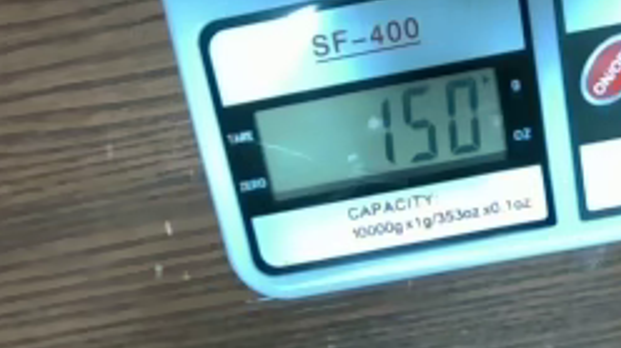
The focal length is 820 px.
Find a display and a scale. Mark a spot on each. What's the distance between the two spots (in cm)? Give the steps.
Display: pixel (421, 126), depth ~ 17.5 cm
Scale: pixel (549, 51), depth ~ 17.1 cm
Difference in the image plane ~ 3.1 cm
Depth difference = 17.5 - 17.1 = 0.4 cm
Distance = sqrt(difference in the image plane**2 + depth difference**2) = sqrt(3.1**2 + 0.4**2) = 3.1 cm
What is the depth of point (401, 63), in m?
0.171
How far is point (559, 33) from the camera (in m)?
0.169
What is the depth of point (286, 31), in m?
0.168
